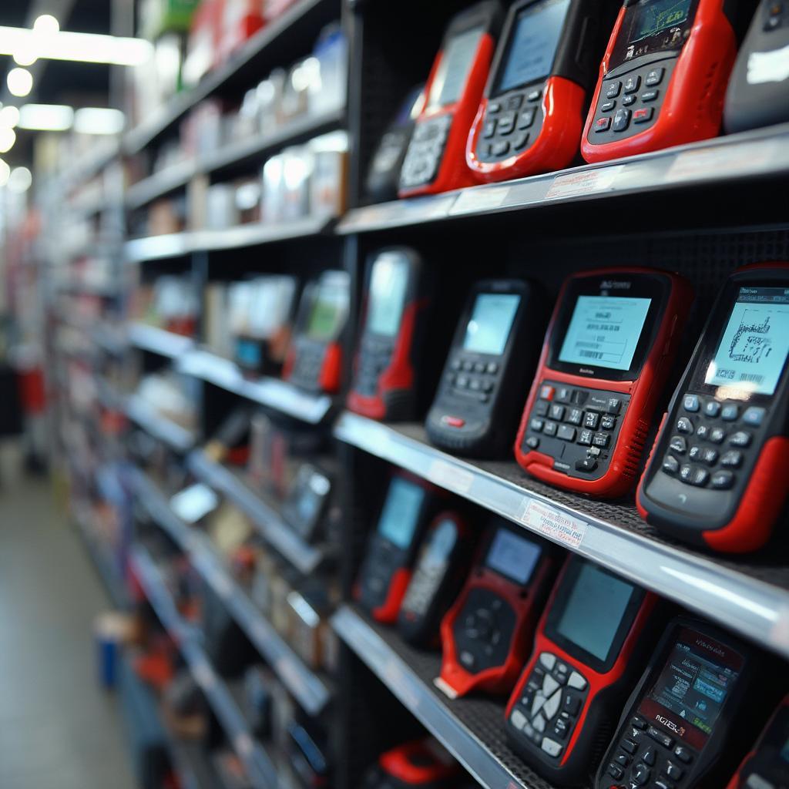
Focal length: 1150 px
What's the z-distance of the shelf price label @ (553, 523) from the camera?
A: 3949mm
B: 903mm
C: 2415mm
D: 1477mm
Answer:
B
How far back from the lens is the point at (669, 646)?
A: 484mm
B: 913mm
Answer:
B
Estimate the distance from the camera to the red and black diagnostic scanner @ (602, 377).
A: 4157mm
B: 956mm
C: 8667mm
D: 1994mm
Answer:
B
